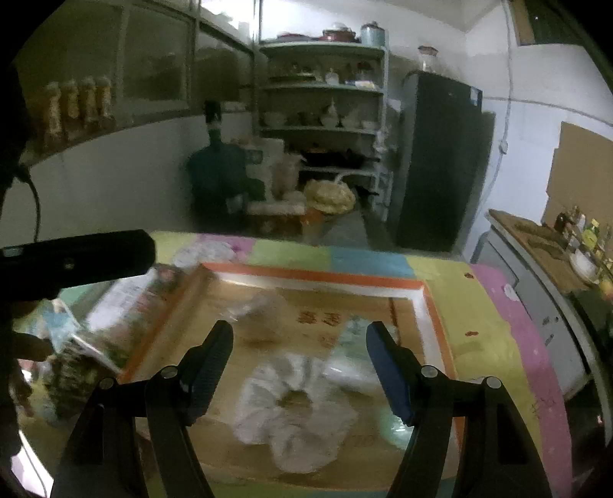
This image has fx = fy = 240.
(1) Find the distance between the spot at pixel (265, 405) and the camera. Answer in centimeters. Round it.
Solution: Seen from the camera, the spot at pixel (265, 405) lies at a depth of 16 cm.
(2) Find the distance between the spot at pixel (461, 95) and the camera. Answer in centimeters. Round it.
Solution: Seen from the camera, the spot at pixel (461, 95) lies at a depth of 106 cm.
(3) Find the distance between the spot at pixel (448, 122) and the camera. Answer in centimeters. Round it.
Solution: Seen from the camera, the spot at pixel (448, 122) lies at a depth of 123 cm.
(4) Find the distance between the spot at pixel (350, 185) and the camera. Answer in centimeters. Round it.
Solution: Seen from the camera, the spot at pixel (350, 185) lies at a depth of 190 cm.
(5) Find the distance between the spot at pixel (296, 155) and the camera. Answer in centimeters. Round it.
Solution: Seen from the camera, the spot at pixel (296, 155) lies at a depth of 132 cm.
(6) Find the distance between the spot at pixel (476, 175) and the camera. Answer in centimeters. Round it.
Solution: Seen from the camera, the spot at pixel (476, 175) lies at a depth of 144 cm.
